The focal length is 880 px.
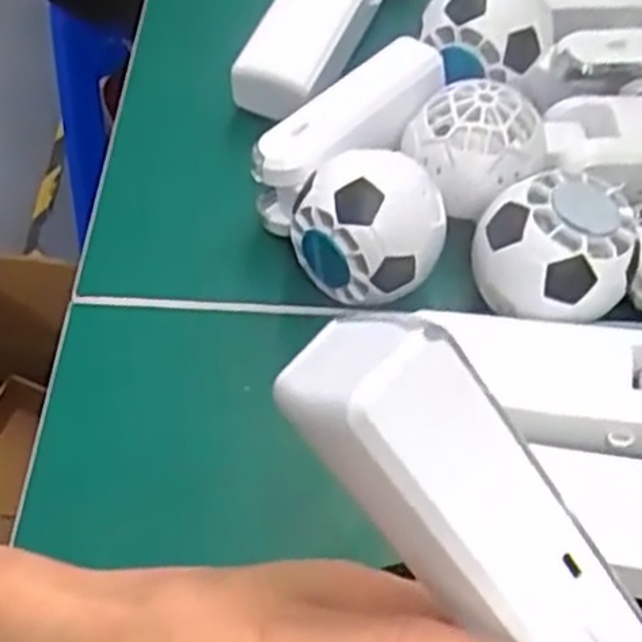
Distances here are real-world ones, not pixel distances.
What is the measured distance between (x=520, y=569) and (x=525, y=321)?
0.182 m

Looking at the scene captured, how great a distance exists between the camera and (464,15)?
444mm

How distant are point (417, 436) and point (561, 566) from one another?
5.1 cm

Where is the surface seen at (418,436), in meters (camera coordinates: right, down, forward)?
(0.019, 0.023, 0.179)

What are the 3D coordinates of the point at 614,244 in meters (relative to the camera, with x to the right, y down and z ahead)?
(0.112, -0.027, 0.361)

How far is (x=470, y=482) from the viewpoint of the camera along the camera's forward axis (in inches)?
7.27

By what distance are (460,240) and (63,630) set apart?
0.262m

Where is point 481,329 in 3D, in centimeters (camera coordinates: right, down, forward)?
(6.3, 0.4, 36.3)

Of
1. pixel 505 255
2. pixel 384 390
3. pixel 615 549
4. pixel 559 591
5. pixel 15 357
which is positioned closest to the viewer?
pixel 384 390

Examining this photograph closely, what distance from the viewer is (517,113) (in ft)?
1.325

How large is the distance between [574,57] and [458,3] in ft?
0.196

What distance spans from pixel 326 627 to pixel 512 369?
0.178 metres

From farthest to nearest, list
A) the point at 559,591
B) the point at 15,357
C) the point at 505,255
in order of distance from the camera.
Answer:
the point at 15,357 → the point at 505,255 → the point at 559,591

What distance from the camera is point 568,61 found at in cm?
44.3

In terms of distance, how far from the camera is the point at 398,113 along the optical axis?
0.430 m

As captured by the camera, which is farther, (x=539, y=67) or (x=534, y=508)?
(x=539, y=67)

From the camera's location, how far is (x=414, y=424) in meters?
0.178

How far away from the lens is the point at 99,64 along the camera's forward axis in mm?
1214

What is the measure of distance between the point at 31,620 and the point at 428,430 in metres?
0.114

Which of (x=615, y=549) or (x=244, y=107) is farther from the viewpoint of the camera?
(x=244, y=107)

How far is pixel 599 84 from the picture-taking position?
0.440 meters

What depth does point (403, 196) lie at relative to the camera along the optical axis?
1.203ft

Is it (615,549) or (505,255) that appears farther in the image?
(505,255)
